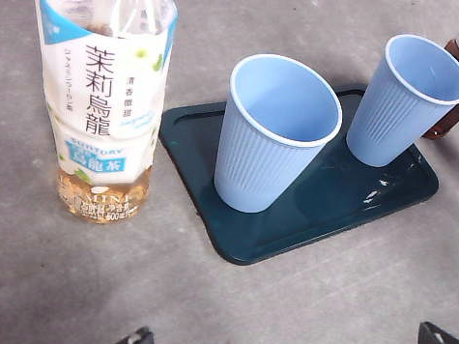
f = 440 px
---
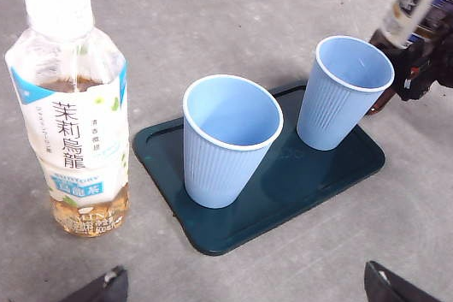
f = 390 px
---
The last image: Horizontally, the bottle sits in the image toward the left.
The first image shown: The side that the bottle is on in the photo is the left.
